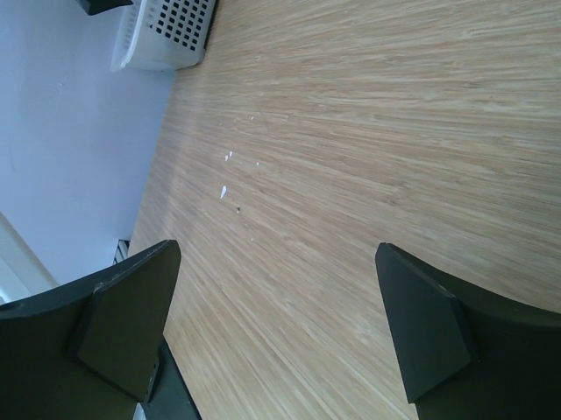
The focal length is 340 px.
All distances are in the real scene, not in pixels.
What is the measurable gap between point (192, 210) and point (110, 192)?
1.207 ft

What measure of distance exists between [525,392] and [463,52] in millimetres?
185

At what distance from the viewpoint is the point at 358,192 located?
23.3cm

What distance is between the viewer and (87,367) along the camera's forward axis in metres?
0.081

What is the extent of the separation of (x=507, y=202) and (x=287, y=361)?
0.186m

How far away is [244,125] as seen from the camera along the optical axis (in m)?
0.385

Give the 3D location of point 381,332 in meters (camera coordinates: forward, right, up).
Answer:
(0.200, 0.059, -0.072)

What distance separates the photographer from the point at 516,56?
0.548 ft

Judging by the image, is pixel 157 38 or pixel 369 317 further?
pixel 157 38

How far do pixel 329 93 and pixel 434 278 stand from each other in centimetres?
21.0

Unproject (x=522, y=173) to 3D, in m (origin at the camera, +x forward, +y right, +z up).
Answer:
(0.156, 0.111, 0.017)

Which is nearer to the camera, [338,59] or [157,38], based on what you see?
[338,59]

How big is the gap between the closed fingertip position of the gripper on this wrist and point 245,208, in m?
0.205

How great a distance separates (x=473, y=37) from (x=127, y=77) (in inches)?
26.51

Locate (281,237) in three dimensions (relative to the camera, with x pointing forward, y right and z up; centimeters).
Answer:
(29.4, 0.0, -2.4)

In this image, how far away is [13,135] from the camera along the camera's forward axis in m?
0.621

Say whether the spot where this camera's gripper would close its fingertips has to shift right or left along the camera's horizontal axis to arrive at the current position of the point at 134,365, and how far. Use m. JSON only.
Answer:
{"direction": "left", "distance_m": 0.043}

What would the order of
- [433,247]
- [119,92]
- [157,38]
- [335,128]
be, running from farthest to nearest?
[119,92], [157,38], [335,128], [433,247]

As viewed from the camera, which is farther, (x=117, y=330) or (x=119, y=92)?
(x=119, y=92)

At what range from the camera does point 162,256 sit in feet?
0.428

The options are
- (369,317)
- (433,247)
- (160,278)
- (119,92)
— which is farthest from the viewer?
(119,92)

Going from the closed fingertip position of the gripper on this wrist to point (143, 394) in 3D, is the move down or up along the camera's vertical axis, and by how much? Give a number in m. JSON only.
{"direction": "down", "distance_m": 0.044}

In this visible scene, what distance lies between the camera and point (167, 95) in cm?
73.3

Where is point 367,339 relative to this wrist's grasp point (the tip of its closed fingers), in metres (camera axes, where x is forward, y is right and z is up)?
(0.058, 0.055, -0.061)

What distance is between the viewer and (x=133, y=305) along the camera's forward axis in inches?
4.16

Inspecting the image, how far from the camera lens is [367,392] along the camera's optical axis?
0.657ft
